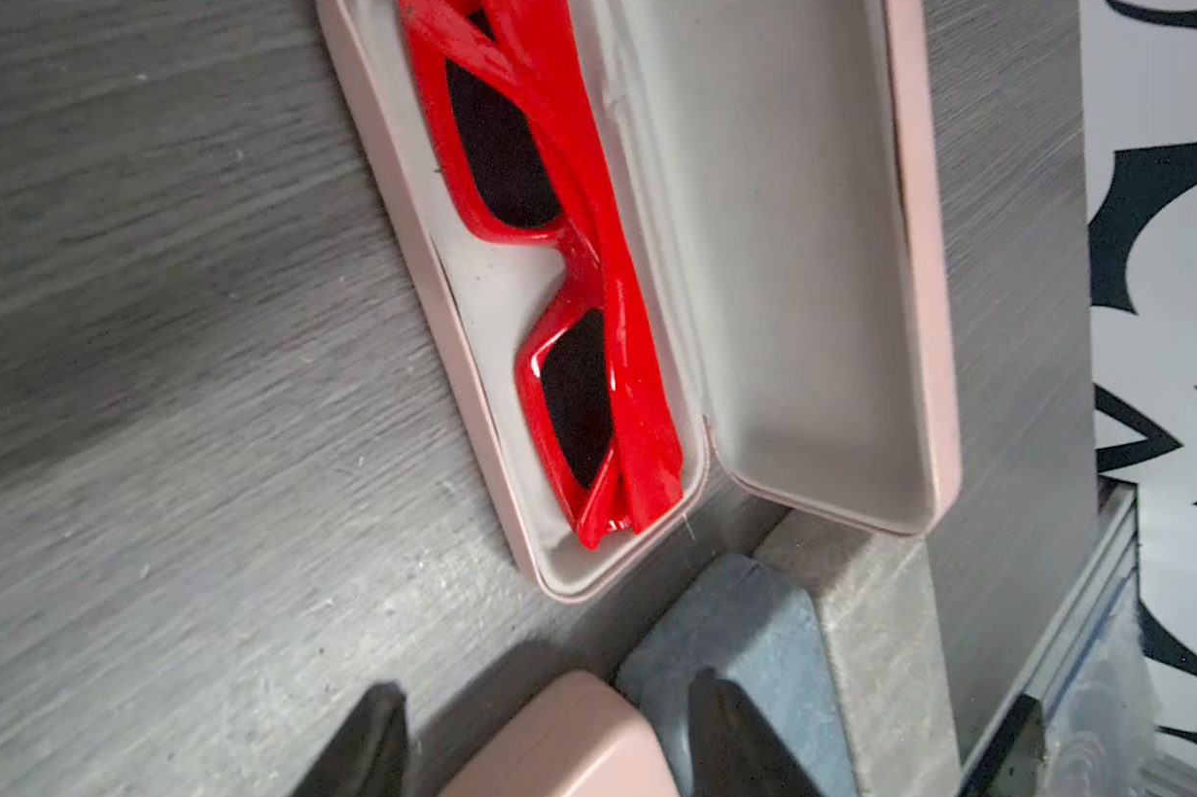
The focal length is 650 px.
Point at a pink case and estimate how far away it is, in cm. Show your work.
Pixel: (748, 20)
Endpoints: (400, 243), (932, 137)
Size in pixels = √((932 − 400)² + (243 − 137)²) = 542 px
True size ≈ 11.3 cm
Distance = focal length × true size ÷ size in pixels = 650 × 11.3 ÷ 542 = 13.6 cm
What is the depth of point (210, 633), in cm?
13.9
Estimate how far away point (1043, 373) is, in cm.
40.1
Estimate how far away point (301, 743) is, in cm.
15.3
